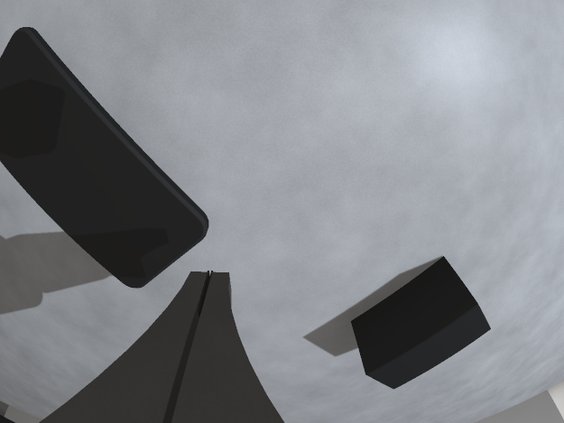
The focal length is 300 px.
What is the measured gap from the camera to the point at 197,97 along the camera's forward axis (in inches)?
5.03

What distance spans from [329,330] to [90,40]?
9.29 inches

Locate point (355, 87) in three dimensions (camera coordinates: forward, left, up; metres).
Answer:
(0.129, -0.034, 0.058)

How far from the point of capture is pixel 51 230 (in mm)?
157

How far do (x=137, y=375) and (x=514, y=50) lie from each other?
0.722 feet

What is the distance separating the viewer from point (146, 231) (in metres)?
0.151

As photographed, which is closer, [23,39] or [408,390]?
[23,39]

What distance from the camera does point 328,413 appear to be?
0.287 m

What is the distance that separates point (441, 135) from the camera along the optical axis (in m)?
0.141

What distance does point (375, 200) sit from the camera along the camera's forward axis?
15.8 centimetres

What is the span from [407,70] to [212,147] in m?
0.102

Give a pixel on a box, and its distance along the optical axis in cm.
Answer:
[418, 326], 15.9 cm

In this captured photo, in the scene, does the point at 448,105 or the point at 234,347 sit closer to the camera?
the point at 234,347

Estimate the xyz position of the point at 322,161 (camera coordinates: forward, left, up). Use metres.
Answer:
(0.146, -0.020, 0.025)

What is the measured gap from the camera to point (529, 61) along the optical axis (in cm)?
11.8

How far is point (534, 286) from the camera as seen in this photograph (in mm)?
211

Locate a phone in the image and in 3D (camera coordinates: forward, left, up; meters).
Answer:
[87, 166], at (0.131, 0.100, 0.023)

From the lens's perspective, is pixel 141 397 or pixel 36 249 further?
pixel 36 249

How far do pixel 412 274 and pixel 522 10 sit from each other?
0.185 meters
